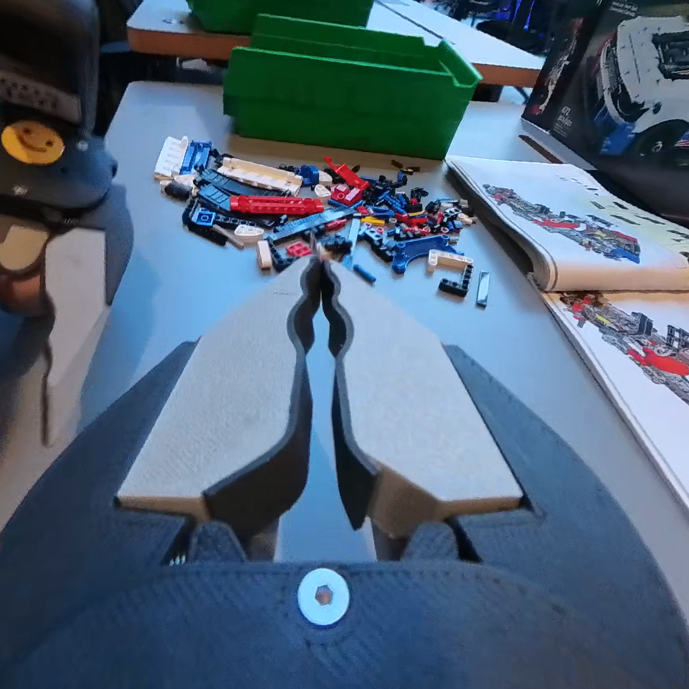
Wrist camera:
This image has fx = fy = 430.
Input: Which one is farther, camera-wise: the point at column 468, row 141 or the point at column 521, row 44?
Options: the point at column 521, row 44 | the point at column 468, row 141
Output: the point at column 521, row 44
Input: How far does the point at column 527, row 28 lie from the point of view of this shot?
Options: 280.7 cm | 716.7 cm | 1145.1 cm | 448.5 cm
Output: 280.7 cm
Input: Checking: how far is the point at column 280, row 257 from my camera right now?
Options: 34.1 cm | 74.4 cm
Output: 34.1 cm
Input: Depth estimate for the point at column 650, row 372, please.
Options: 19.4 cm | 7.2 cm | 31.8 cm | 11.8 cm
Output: 31.8 cm
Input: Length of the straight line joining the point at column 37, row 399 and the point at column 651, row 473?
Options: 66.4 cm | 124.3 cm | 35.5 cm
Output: 35.5 cm
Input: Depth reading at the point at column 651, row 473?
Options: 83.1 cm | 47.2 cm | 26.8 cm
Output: 26.8 cm
